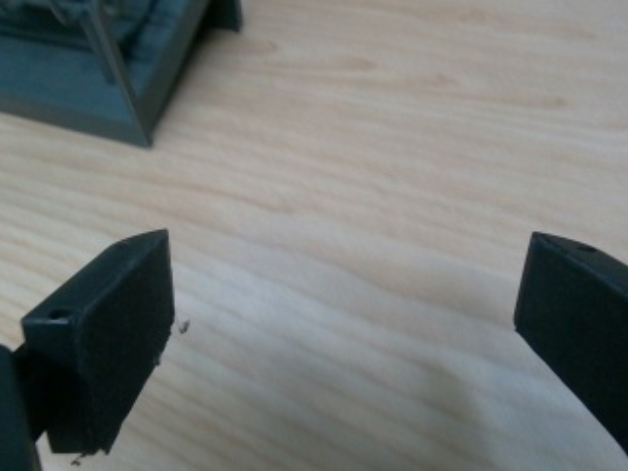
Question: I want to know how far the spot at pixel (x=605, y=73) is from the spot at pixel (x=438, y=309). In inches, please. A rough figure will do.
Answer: ~6 in

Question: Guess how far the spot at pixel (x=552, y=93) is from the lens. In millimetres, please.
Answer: The camera is 190 mm from the spot at pixel (x=552, y=93).

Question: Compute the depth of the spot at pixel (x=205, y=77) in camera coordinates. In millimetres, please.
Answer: Looks like 199 mm.

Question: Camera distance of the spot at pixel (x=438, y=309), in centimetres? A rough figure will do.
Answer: Maybe 13 cm.

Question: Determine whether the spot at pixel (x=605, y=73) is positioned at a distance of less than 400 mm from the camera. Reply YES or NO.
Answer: YES

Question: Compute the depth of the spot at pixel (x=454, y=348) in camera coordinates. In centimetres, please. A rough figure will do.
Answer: Approximately 13 cm.

